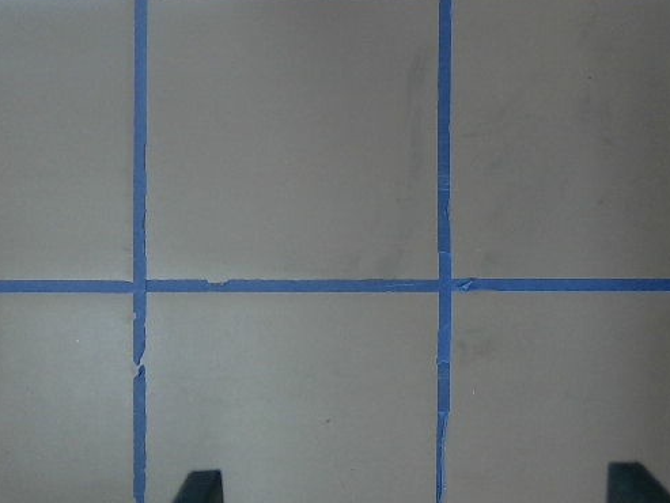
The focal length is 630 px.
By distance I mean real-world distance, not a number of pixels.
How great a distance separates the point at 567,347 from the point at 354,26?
1.001ft

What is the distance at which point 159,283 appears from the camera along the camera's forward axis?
510 mm

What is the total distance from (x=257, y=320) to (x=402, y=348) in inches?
4.65

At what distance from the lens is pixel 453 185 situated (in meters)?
0.496

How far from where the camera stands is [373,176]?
0.500m

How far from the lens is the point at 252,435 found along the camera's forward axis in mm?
508

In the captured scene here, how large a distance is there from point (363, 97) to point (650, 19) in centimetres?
23.4

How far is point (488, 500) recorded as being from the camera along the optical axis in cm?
49.8

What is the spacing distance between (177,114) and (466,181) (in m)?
0.236

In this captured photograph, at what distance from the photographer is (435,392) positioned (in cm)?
49.9

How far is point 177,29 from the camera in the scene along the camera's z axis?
0.507 metres

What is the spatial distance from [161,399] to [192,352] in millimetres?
45

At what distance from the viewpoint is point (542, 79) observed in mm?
491

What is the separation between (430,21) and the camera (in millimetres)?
495

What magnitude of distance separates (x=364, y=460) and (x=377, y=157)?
0.242m

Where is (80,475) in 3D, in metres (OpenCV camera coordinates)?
(-0.204, 0.180, 0.515)

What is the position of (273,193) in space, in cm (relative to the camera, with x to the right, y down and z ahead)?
(-4.8, -4.6, 50.4)

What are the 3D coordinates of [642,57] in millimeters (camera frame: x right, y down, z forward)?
(242, -153, 486)
